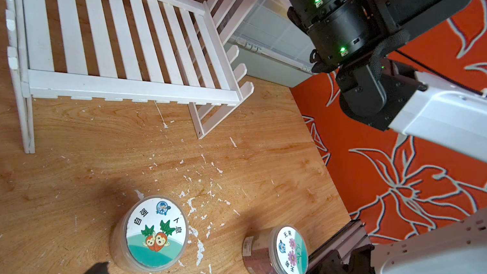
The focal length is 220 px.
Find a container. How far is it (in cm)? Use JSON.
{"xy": [149, 237], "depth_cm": 25.7}
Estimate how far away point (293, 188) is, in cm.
58.3
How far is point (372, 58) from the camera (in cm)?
22.8
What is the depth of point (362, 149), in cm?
69.4
